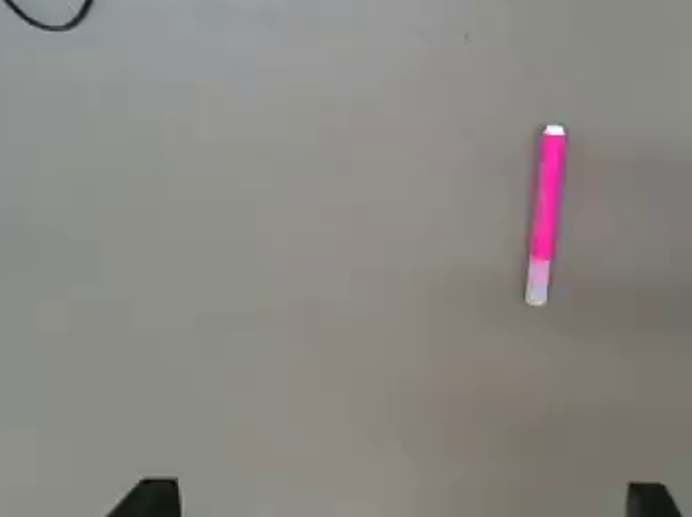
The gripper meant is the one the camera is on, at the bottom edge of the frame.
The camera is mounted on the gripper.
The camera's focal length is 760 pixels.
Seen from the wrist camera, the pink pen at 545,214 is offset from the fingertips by 7 cm to the right.
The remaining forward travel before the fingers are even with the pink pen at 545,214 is 40 cm.
